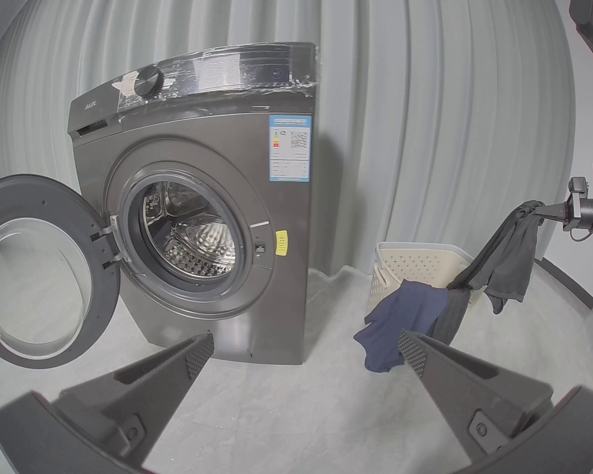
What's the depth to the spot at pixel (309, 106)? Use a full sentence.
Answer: The estimated depth of the spot at pixel (309, 106) from the camera is 28.1 cm.
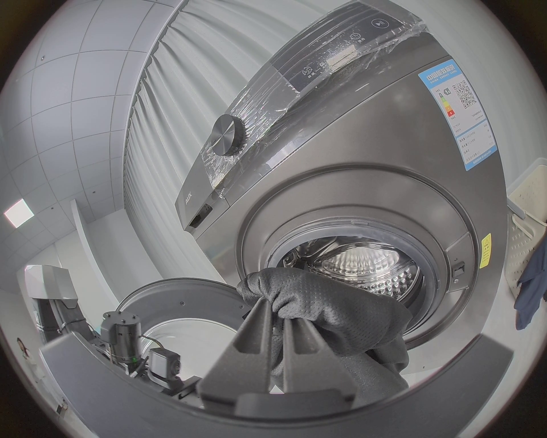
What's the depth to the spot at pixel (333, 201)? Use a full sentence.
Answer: The estimated depth of the spot at pixel (333, 201) from the camera is 17.8 cm.
